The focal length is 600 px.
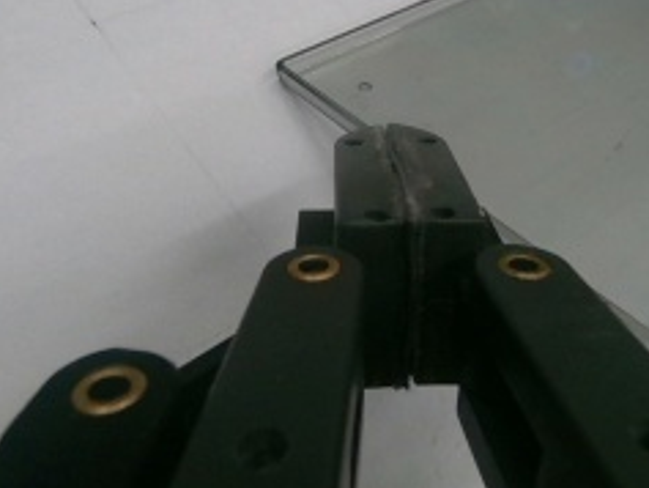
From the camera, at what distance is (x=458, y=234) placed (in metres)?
0.085

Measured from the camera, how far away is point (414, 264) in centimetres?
8.6

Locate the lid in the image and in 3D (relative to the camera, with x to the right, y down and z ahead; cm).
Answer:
(620, 94), at (8.7, -4.4, 16.7)

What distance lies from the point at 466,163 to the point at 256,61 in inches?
2.35

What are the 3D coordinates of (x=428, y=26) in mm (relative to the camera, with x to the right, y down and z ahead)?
(30, -63, 168)

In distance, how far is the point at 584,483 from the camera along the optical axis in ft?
0.170

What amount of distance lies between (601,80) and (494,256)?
0.117 m

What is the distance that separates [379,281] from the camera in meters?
0.086

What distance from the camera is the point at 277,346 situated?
6.4 centimetres

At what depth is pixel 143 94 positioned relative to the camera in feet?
0.467

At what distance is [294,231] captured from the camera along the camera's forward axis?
131 mm

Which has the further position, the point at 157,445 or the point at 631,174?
the point at 631,174

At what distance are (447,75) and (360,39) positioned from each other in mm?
26

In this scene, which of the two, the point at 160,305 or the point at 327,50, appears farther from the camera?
the point at 327,50

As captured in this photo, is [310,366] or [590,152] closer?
[310,366]

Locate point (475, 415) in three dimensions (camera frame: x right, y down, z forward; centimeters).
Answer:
(2.0, 2.3, 8.0)

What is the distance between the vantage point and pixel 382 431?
0.373ft

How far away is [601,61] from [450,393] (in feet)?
0.387
